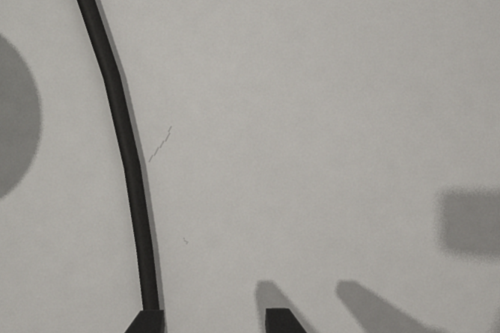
[request] Does the ray from the fingers go within 30 mm of the spot at [307, 219]?
[reply] no
[request] Ignoring left-right and up-down, how far ahead of the fingers along the approach axis is the spot at [260, 300]? Reply in plain English.
[reply] It's 54 mm.
[request] How far must the arm move sideways so the gripper is aligned with the spot at [487, 224]? Reply in plain English.
[reply] Estimate: 110 mm to the right.
[request] For the next grasp on the spot at [260, 300], shift left or shift right? Reply in plain English.
[reply] It's right for the spot at [260, 300].
[request] Robot self-check: advance 28 mm in gripper direction; still short of the spot at [307, 219]?
[reply] yes
